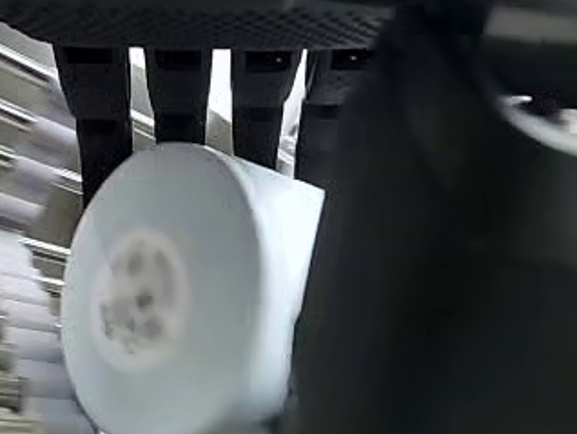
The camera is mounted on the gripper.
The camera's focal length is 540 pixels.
Query: Depth of pixel (106, 209) from the viewer?
Result: 115 mm
Query: Calculate the distance from pixel (97, 367) to pixel (470, 273).
Result: 80 mm
Query: From the camera's point of view, how much farther is pixel (209, 336) than pixel (403, 336)?
Result: 34 mm
